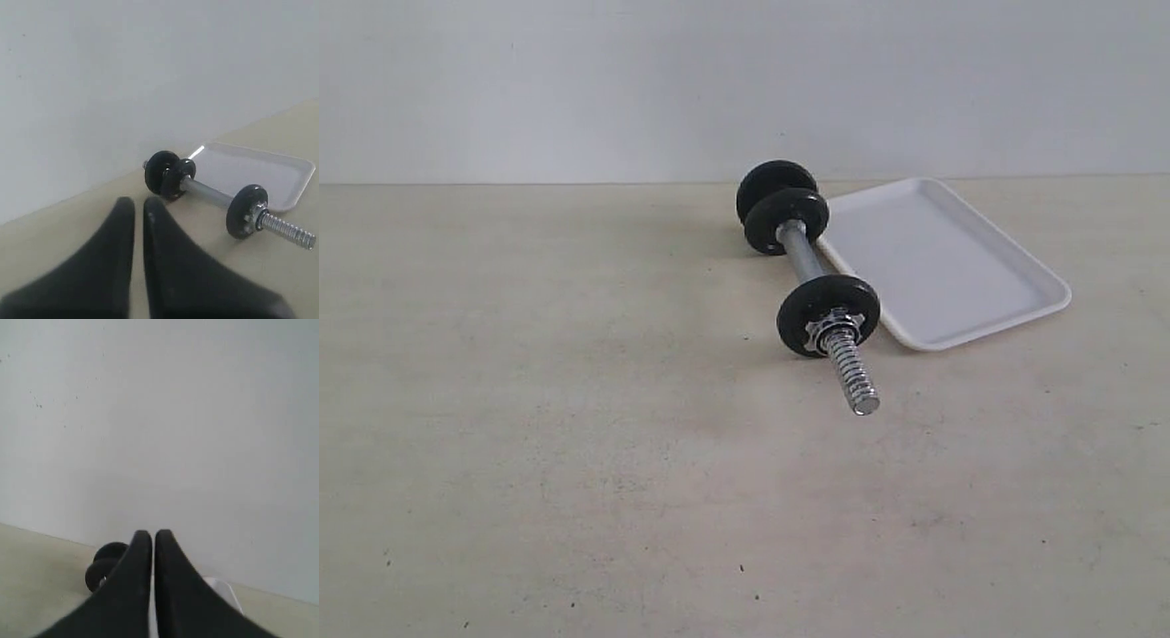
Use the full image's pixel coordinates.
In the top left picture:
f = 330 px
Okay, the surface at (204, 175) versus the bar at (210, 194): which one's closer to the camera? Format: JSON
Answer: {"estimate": "bar at (210, 194)"}
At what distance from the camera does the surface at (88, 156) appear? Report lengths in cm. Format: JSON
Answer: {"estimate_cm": 67.9}
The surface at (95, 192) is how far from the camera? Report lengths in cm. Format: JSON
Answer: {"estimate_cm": 68.2}
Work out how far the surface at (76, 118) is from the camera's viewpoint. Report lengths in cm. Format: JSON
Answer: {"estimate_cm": 63.5}
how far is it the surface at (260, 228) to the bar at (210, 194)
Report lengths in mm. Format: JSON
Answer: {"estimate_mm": 102}
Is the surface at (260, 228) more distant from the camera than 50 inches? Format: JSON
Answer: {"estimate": false}
